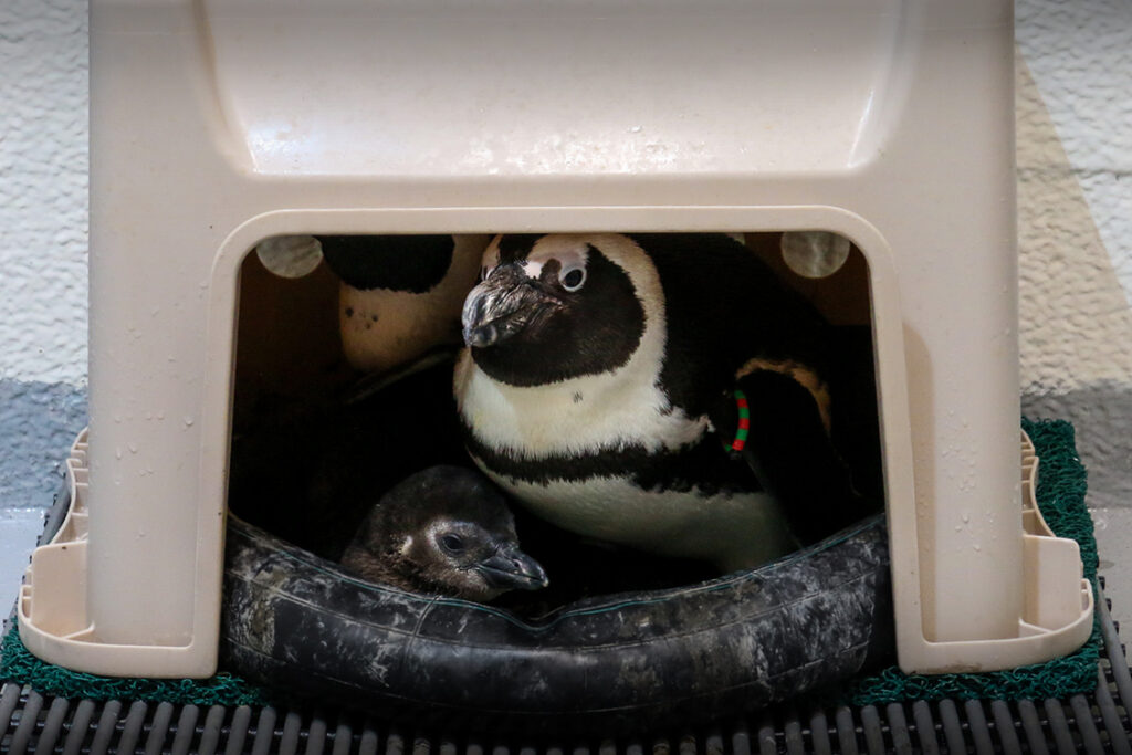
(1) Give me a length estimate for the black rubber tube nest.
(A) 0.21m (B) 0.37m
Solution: B
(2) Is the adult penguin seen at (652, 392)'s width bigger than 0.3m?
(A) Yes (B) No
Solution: B
